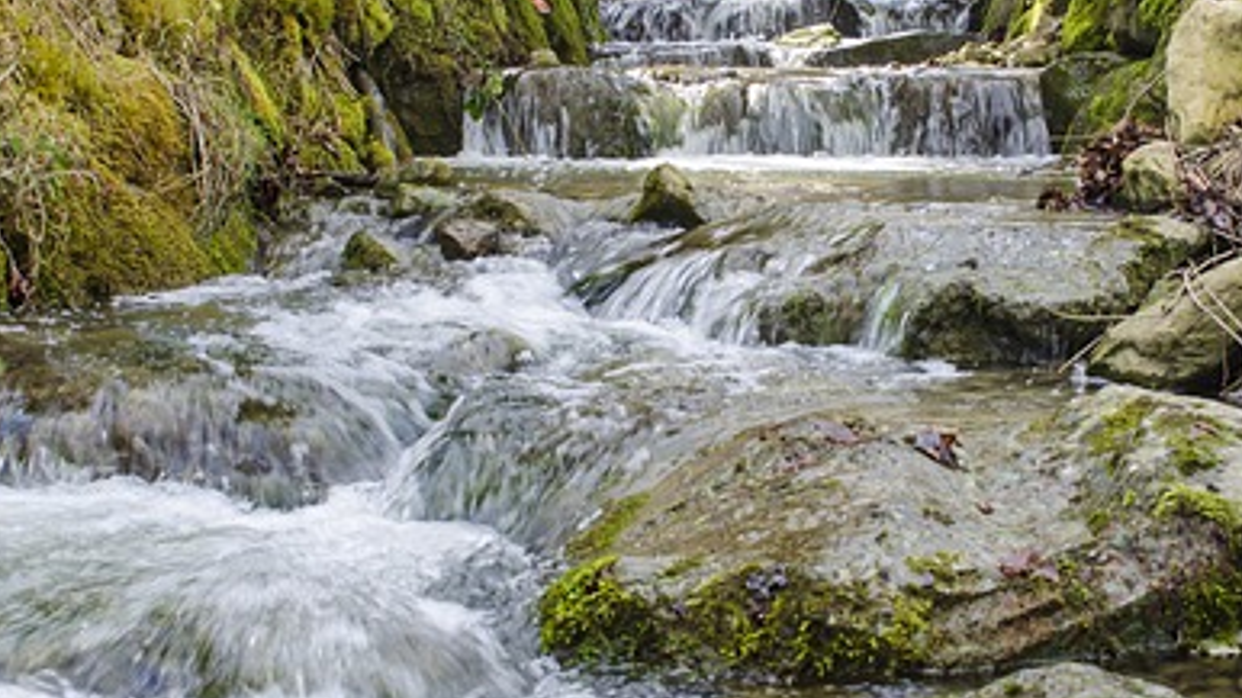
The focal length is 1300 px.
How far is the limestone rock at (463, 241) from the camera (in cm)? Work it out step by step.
Edge pixels: (432, 238), (502, 238)
Real size ≈ 38.8 cm
Size in the image = 502 - 432 = 70 px
Depth = focal length · real size / size in the image = 1300 · 38.8 / 70 = 720.6 cm
